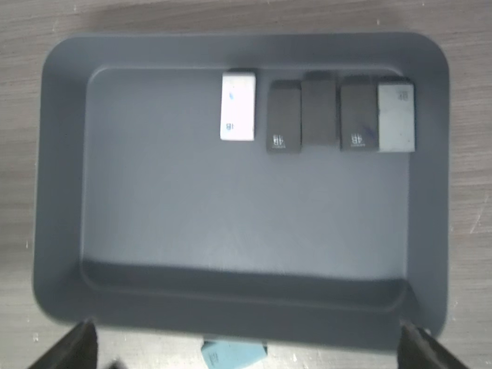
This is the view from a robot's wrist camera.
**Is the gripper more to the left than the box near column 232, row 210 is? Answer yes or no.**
no

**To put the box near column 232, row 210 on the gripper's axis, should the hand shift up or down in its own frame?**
down

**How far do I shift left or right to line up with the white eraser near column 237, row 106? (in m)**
0.014 m to the left

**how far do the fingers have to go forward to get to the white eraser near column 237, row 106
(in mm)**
approx. 162 mm

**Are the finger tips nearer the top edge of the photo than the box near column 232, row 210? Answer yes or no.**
no

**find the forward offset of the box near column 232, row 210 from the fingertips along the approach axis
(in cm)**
approx. 13.7 cm

